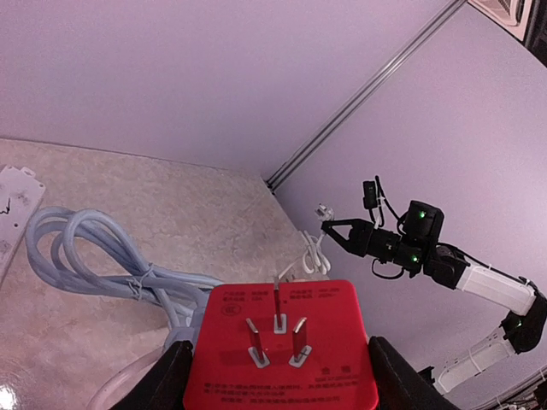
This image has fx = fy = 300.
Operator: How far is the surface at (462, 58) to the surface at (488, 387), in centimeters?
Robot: 98.4 cm
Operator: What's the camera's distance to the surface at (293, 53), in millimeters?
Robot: 633 mm
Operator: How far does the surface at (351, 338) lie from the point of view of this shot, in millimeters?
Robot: 94 mm
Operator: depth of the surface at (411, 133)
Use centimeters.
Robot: 81.6 cm
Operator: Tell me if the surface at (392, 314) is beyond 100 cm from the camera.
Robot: No
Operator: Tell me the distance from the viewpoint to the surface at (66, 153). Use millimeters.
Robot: 467 mm
